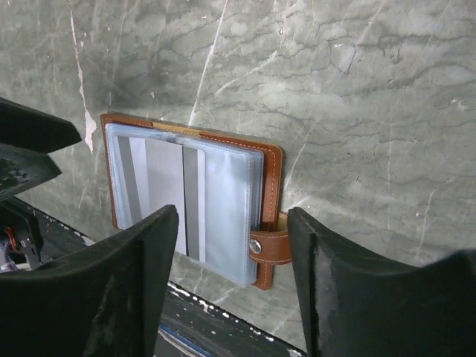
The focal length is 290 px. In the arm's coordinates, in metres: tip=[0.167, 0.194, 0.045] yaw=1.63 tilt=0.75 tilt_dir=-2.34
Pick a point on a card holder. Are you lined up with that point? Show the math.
Card holder: pixel (268, 241)
Going straight down, the gripper lands at: (265, 189)
Error right in the picture ≈ 0.008 m
Error up in the picture ≈ -0.027 m
Picture right, in the arm's axes = (cos(yaw), sin(yaw)) = (cos(1.63), sin(1.63)) = (-0.059, 0.998)
Picture up, in the arm's axes = (-sin(yaw), cos(yaw)) = (-0.998, -0.059)
Move = error right × picture right + error up × picture up = 0.008 × (-0.059, 0.998) + (-0.027) × (-0.998, -0.059) = (0.026, 0.010) m
Target = tip + move = (0.167, 0.194) + (0.026, 0.010) = (0.193, 0.204) m
Distance to move = √(0.026² + 0.010²) = 0.028 m
Lined up (within 0.02 m)? 0.028 ≥ 0.02, so no
